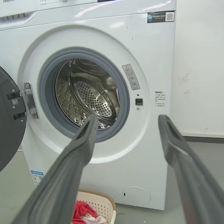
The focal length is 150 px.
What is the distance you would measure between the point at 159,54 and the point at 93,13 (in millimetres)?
213

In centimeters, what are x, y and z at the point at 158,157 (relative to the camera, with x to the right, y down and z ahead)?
(15.8, 15.6, 51.5)

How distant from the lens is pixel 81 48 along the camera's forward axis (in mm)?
482

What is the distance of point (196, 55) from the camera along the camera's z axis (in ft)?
2.862

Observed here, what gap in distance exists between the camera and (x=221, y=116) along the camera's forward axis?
95.1 centimetres

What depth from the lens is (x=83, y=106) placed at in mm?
990

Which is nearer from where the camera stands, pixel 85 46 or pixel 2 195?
pixel 85 46

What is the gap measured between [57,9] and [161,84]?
1.211 feet

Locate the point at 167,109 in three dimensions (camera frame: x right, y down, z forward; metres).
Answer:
(0.164, -0.007, 0.446)

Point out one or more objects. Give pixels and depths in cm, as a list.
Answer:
- white washing machine (132,40): 41.0 cm

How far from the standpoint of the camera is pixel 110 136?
1.857 ft

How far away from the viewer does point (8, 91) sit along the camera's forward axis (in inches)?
20.88

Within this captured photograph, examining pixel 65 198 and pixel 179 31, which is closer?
pixel 65 198

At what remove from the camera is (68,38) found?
1.574 feet

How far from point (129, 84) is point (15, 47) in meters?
0.400

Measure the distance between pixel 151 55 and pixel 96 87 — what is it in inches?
21.85

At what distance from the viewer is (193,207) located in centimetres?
5.5

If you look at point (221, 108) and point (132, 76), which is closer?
point (132, 76)
